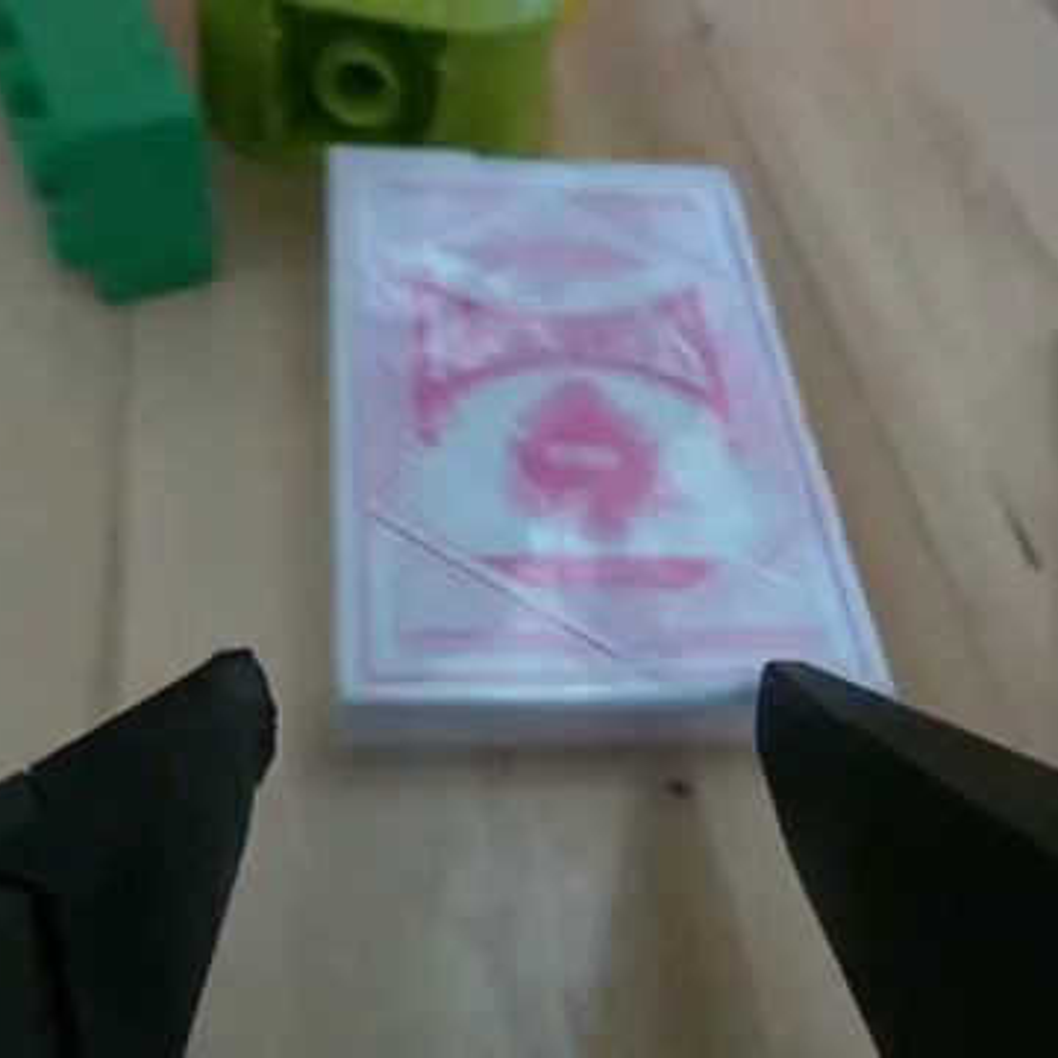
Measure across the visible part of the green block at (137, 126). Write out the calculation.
Real size ≈ 2.5 cm
Edge pixels: (25, 163), (198, 107)
Size in the image = √((198 - 25)² + (163 - 107)²) = 182 px
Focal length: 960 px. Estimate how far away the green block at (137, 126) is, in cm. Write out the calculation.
Depth = focal length · real size / size in the image = 960 · 2.5 / 182 = 13.2 cm
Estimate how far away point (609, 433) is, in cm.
12.7
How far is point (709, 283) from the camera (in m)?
0.14
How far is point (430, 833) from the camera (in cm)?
11.6
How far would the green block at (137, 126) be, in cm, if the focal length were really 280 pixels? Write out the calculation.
Depth = focal length · real size / size in the image = 280 · 2.5 / 182 = 3.8 cm
